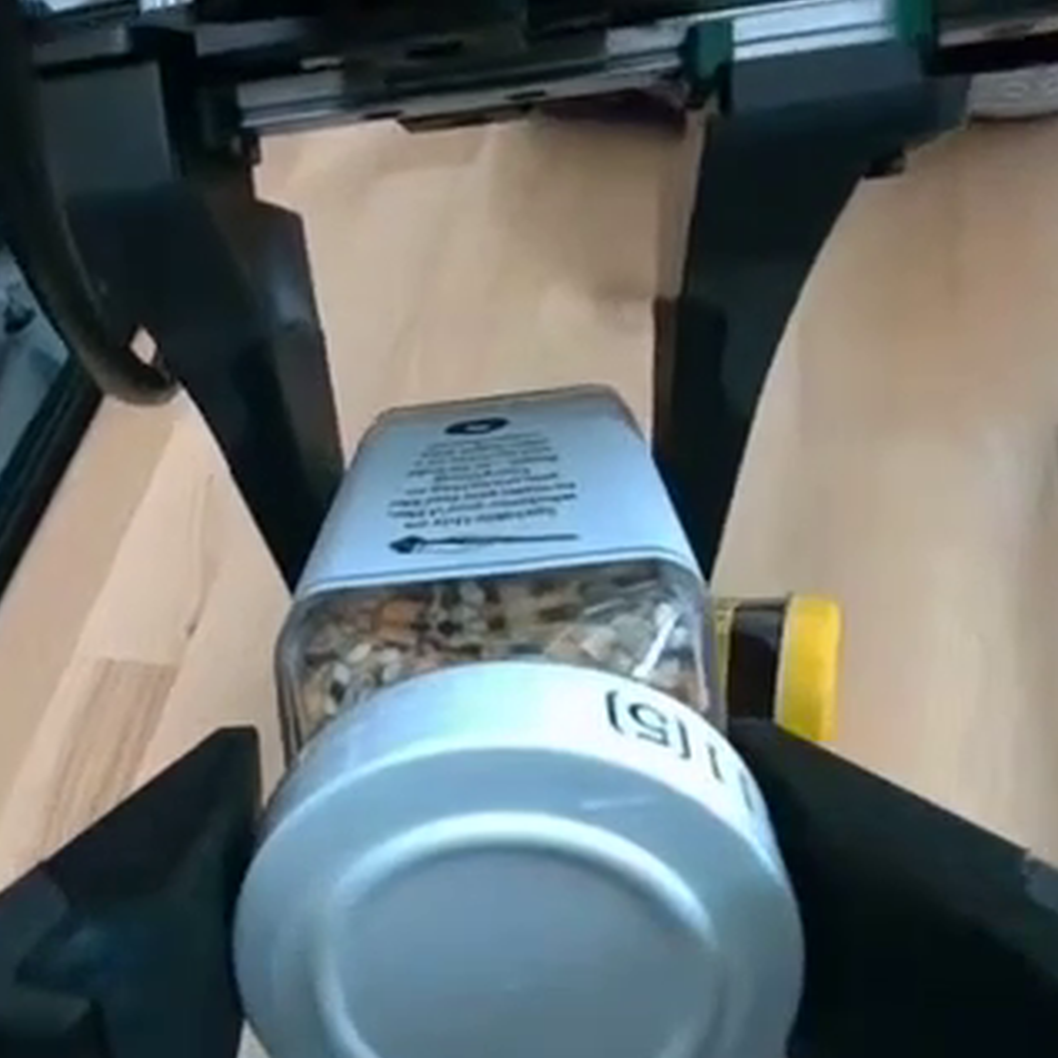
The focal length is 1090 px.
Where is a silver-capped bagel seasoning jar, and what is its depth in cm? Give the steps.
Pixel: (482, 715)
Edge pixels: (268, 817), (741, 758)
Size in the image = √((741 − 268)² + (817 − 758)²) = 477 px
Actual size ≈ 3.6 cm
Depth = focal length × actual size / size in the image = 1090 × 3.6 / 477 = 8.2 cm
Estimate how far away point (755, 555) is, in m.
0.34
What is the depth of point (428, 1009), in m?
0.08
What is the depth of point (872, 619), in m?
0.31
